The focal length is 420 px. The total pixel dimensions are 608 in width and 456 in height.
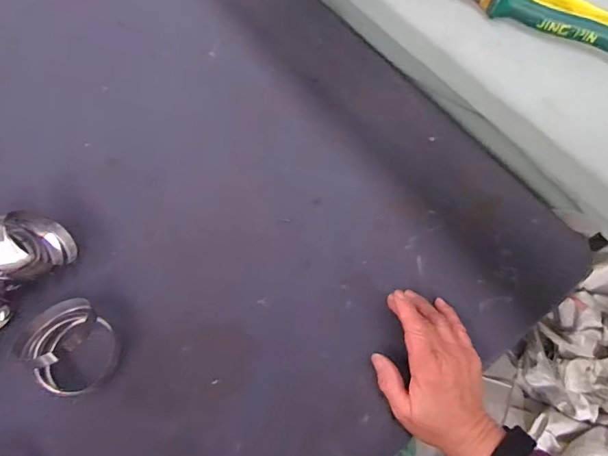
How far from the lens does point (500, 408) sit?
827mm

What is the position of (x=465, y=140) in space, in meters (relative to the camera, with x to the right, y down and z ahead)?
(0.204, -0.110, 0.525)

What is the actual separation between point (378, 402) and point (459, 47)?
1.058ft

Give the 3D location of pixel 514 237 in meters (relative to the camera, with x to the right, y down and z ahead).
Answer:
(0.240, 0.011, 0.475)

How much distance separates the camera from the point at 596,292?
2.055ft

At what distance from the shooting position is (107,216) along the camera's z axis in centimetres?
46.2

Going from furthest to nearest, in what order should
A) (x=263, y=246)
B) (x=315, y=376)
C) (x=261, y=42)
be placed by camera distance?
(x=261, y=42) → (x=263, y=246) → (x=315, y=376)

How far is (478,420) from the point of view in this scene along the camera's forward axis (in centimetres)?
37.1

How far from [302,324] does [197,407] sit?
0.407ft

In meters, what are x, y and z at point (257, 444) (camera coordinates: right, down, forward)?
(-0.042, 0.193, 0.373)

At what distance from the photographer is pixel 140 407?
1.237 feet

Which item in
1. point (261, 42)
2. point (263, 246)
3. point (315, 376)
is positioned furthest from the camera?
point (261, 42)

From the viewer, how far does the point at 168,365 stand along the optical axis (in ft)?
1.293

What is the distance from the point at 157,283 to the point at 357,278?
8.16 inches

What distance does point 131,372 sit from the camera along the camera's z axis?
0.387 m

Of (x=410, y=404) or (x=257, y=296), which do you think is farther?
(x=257, y=296)

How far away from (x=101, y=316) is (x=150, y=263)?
70 millimetres

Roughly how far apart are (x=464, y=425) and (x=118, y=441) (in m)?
0.302

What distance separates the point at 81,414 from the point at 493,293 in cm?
41.6

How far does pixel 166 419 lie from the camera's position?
375mm

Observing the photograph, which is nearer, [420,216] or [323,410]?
[323,410]

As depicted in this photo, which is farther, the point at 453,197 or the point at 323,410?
the point at 453,197

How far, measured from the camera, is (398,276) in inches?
17.64
